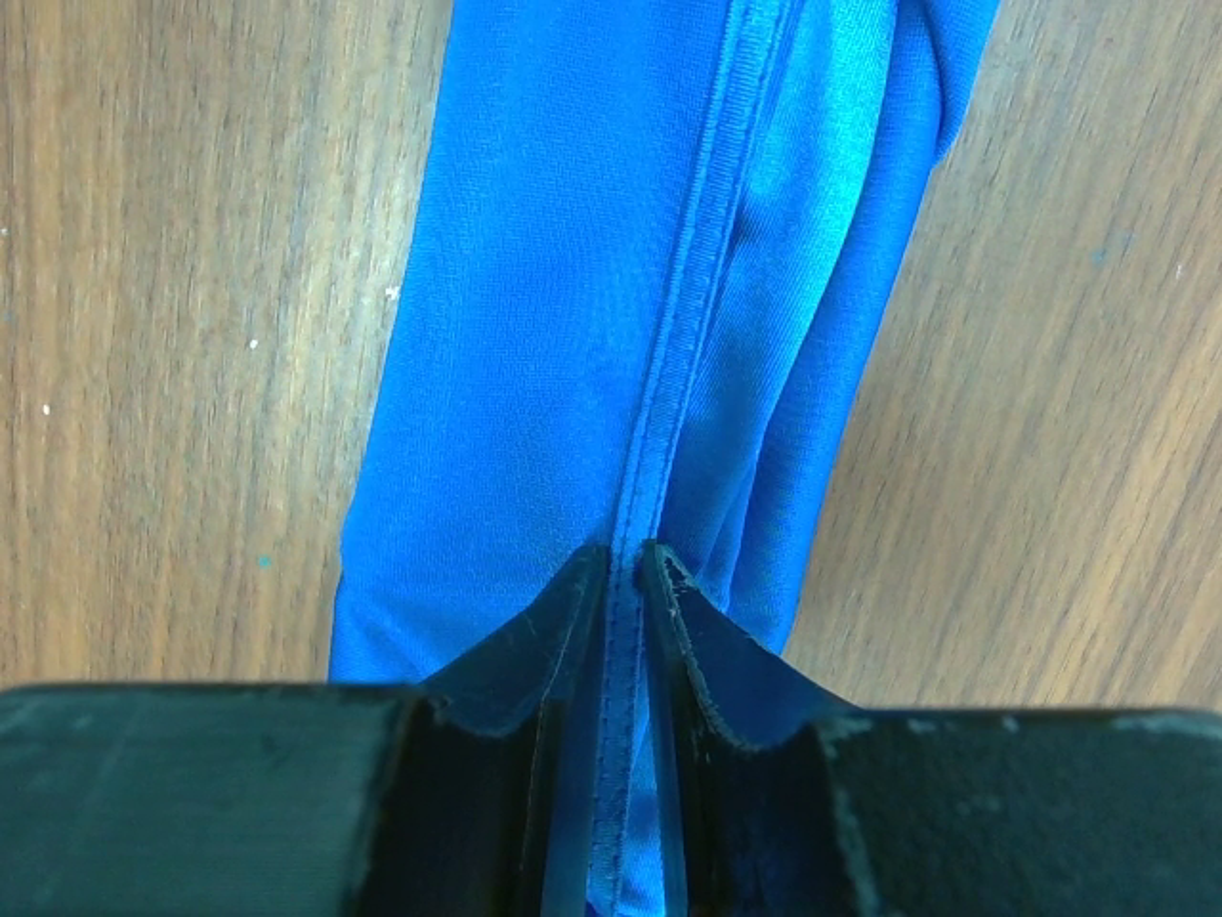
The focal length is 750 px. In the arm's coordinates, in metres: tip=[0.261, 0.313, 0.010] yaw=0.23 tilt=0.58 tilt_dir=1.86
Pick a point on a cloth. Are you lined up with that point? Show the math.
Cloth: at (673, 191)
Spot straight below the gripper: (619, 560)
Gap right in the image ≈ 0.009 m
Gap up in the image ≈ 0.069 m
Image right, in the arm's axes = (cos(yaw), sin(yaw)) = (cos(0.23), sin(0.23)) = (0.974, 0.228)
Image up, in the arm's axes = (-sin(yaw), cos(yaw)) = (-0.228, 0.974)
Move = gap right × image right + gap up × image up = 0.009 × (0.974, 0.228) + 0.069 × (-0.228, 0.974) = (-0.007, 0.069) m
Target = tip + move = (0.261, 0.313) + (-0.007, 0.069) = (0.254, 0.382) m
Distance to move = √((-0.007)² + 0.069²) = 0.069 m
Lined up (within 0.02 m)? 0.069 ≥ 0.02, so no
